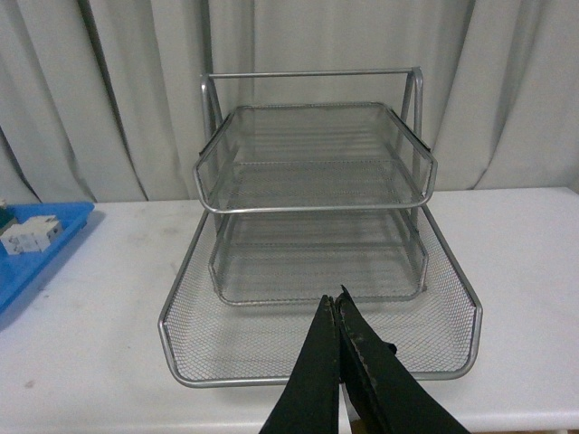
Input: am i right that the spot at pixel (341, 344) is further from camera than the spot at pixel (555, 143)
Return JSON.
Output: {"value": false}
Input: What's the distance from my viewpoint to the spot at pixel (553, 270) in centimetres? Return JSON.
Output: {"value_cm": 51.6}
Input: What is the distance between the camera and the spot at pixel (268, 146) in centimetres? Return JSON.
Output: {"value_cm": 66.6}
